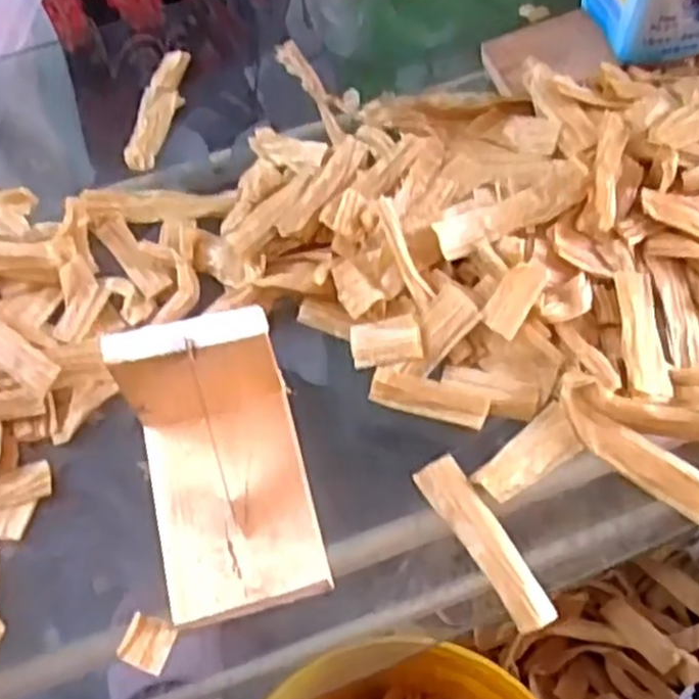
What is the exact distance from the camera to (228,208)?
19.90 inches

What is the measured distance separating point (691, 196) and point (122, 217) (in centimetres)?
34.3

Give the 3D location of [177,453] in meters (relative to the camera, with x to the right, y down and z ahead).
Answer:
(-0.089, 0.054, 0.422)

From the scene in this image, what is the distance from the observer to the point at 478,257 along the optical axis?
1.504 feet

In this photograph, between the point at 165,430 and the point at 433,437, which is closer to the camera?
the point at 165,430

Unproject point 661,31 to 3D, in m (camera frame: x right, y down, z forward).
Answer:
(0.196, -0.200, 0.513)

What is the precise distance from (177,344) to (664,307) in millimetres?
266

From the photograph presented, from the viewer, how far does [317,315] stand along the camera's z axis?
0.470 m

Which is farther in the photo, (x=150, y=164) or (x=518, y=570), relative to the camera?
(x=150, y=164)

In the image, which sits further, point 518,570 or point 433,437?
point 433,437

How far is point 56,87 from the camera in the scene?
0.687 m

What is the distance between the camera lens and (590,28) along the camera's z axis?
1.817ft

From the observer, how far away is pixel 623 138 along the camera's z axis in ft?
1.558

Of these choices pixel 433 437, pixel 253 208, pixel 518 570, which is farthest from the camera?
pixel 433 437

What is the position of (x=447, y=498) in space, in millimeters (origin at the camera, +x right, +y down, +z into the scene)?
(49, 75, 414)

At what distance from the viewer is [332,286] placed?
1.503 feet

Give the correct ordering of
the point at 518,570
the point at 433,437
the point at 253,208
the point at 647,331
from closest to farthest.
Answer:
the point at 518,570 < the point at 647,331 < the point at 253,208 < the point at 433,437

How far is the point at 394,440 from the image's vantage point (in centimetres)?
83.2

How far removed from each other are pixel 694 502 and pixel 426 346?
15.5 cm

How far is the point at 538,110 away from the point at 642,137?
0.218 feet

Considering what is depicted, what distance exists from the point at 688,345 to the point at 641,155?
0.116 metres

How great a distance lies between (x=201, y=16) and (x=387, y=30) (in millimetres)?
178

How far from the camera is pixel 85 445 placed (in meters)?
0.440
